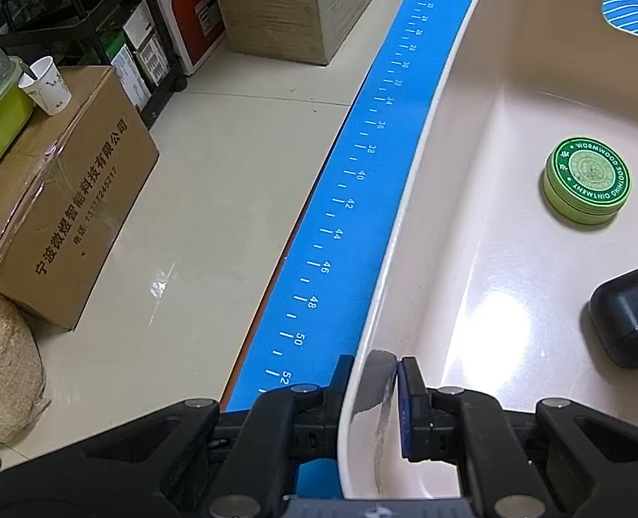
Query: I want to know how far the spot at (589, 226) is from the camera.
Options: 9.1 in | 4.8 in | 17.3 in
Result: 9.1 in
Query: Give an estimate of the distance between the spot at (600, 300) and the spot at (589, 226).
Options: 2.3 in | 0.5 in | 1.1 in
Result: 2.3 in
Query: How far is the spot at (501, 381) from where the picture was taken?
Options: 8.0 in | 4.3 in | 2.3 in | 1.2 in
Result: 8.0 in
Query: Distance of the spot at (279, 94) from the lens?
Options: 19.9 in | 37.3 in
Result: 37.3 in
